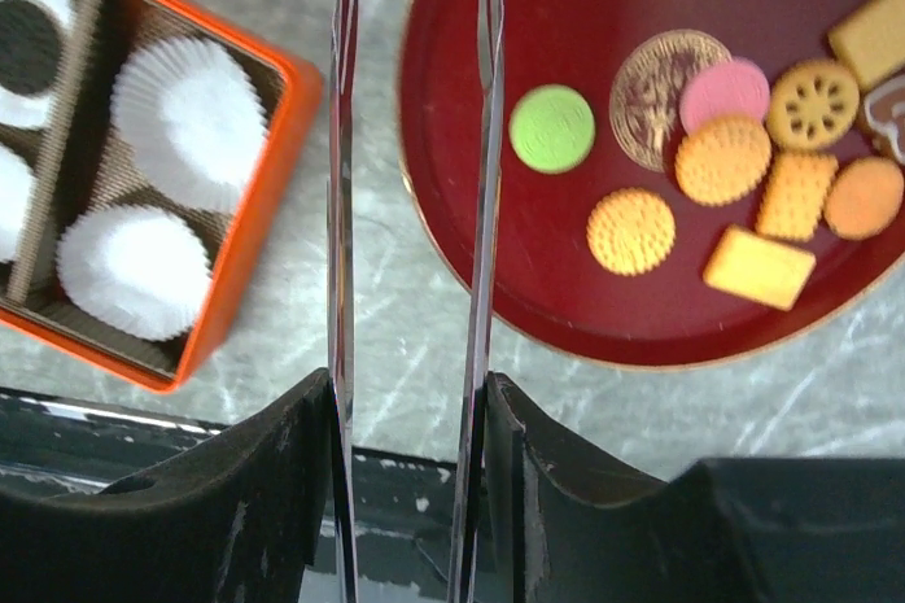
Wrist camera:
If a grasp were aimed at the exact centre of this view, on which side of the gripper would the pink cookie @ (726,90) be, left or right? right
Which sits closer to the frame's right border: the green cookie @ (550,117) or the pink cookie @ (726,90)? the pink cookie
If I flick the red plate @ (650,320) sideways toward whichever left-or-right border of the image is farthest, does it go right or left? left
